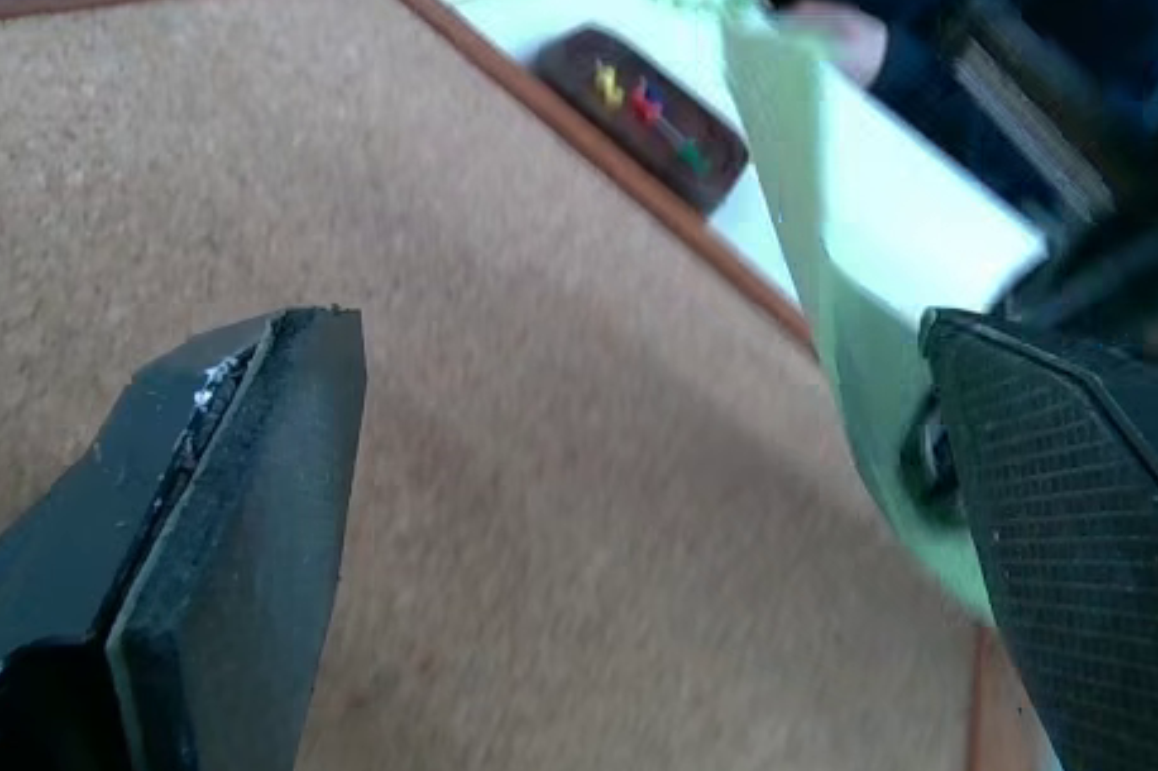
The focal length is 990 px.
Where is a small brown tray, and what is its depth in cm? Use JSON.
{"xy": [605, 79], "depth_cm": 38.5}
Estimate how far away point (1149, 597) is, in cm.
6.6
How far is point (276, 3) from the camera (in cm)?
29.8
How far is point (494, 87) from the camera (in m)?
0.338
